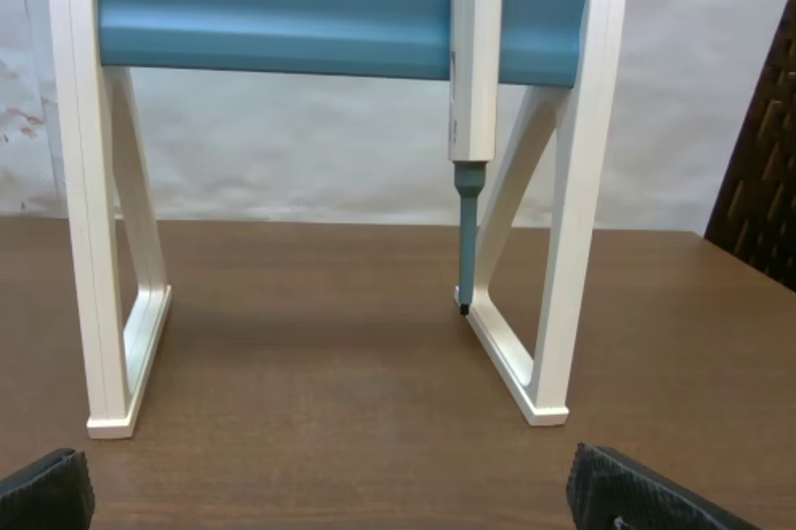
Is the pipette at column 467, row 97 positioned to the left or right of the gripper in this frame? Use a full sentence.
With respect to the fingers, the pipette at column 467, row 97 is located on the right.
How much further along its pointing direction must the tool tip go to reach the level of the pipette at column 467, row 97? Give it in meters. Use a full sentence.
Along the tool axis, the pipette at column 467, row 97 sits beyond the tool tip by 0.217 m.
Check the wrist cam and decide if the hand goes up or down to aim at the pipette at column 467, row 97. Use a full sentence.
In the camera picture, the vertical way to aim at the pipette at column 467, row 97 is up.
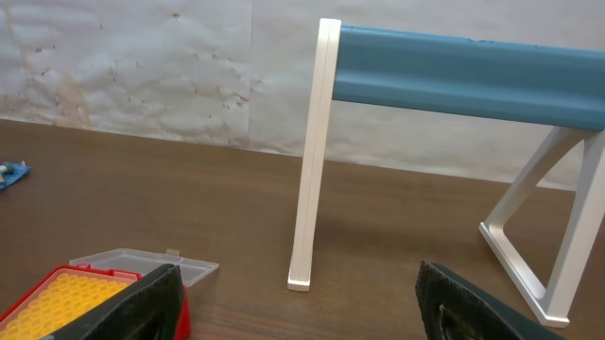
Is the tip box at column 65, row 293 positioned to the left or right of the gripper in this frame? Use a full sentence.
With respect to the fingers, the tip box at column 65, row 293 is located on the left.
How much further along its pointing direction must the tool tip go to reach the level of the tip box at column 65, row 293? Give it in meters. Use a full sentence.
Along the tool axis, the tip box at column 65, row 293 sits beyond the tool tip by 0.107 m.
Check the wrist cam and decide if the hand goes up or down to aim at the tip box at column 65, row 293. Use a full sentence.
In the camera picture, the vertical way to aim at the tip box at column 65, row 293 is down.
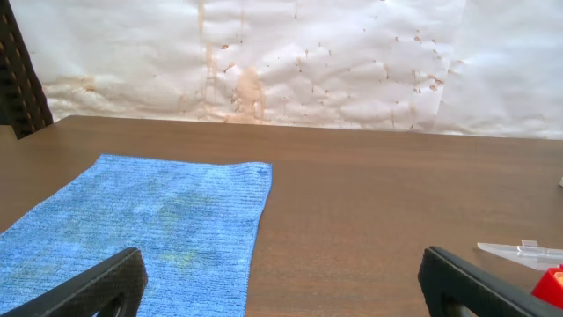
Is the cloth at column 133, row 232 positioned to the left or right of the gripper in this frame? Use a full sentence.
With respect to the fingers, the cloth at column 133, row 232 is located on the left.
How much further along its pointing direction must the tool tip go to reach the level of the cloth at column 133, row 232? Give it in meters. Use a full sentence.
Along the tool axis, the cloth at column 133, row 232 sits beyond the tool tip by 0.178 m.
